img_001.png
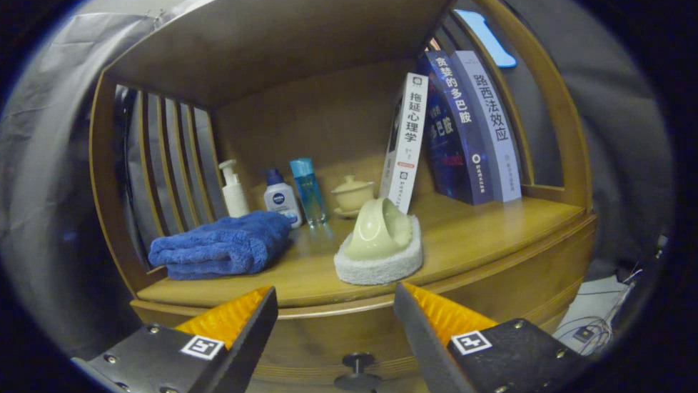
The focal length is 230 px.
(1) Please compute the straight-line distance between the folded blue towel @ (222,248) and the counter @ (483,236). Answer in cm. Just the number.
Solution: 25.7
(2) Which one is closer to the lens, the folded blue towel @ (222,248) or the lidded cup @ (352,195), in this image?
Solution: folded blue towel
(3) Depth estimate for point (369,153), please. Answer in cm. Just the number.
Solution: 49.2
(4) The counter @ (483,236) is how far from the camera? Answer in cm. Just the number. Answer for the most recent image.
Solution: 18.7
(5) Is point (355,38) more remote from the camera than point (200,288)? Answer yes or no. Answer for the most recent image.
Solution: yes
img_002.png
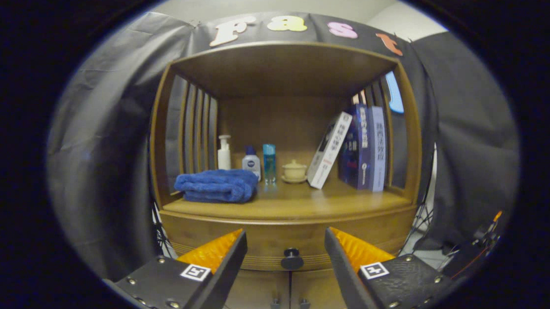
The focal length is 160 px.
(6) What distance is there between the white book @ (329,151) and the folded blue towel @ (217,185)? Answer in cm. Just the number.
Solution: 29.4
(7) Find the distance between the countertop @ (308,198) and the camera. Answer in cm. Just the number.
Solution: 33.3
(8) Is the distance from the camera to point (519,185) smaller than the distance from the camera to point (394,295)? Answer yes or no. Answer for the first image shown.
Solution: no
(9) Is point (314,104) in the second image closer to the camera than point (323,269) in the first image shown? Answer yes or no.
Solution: no
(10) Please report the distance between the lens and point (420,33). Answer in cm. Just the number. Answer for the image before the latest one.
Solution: 33.4
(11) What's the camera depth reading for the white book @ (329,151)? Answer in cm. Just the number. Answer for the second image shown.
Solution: 41.5
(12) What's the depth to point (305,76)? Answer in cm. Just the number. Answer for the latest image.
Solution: 42.4
